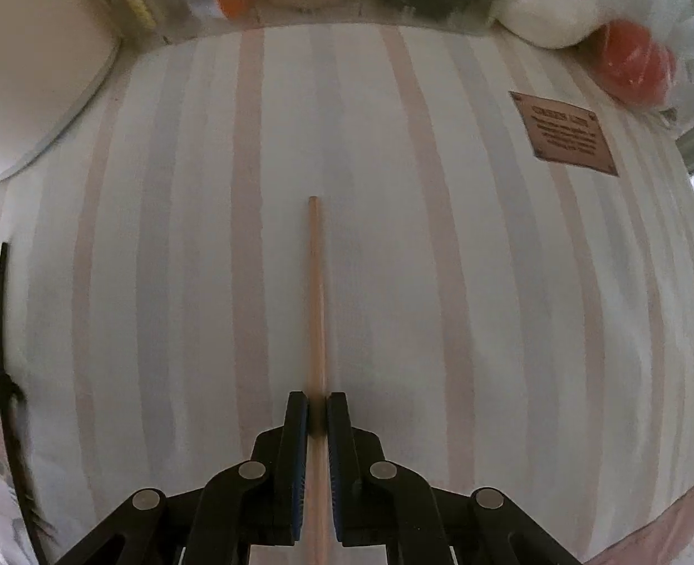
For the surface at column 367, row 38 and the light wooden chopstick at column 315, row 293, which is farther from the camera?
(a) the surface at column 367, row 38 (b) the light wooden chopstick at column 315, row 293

(a) the surface at column 367, row 38

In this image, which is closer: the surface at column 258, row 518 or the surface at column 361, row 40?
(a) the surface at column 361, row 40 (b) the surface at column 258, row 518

(b) the surface at column 258, row 518

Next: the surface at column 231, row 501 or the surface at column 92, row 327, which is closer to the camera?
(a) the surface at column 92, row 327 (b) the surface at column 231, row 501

(b) the surface at column 231, row 501

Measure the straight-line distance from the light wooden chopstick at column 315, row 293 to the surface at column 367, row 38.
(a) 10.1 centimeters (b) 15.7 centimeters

(b) 15.7 centimeters

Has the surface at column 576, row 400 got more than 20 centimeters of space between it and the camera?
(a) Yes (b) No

(b) No

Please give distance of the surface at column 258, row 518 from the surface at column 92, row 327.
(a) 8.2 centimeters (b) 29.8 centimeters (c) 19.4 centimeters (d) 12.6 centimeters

(d) 12.6 centimeters

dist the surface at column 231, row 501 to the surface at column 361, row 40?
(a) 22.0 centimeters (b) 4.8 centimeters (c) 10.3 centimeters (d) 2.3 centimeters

(a) 22.0 centimeters

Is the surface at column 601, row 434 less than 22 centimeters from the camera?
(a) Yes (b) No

(a) Yes

